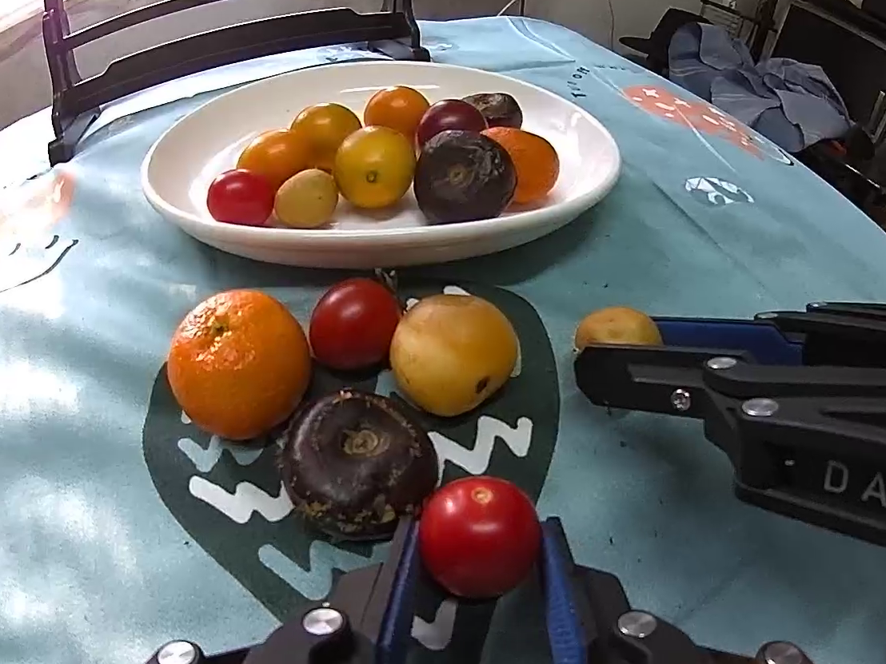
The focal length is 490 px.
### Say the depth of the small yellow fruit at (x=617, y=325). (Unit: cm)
14.1 cm

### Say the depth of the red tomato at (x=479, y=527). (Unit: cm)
10.9 cm

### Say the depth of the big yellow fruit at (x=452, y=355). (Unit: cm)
13.9 cm

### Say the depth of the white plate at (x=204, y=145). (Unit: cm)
22.9 cm

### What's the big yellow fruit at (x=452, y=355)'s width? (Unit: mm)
38 mm

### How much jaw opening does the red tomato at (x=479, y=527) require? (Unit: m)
0.029 m

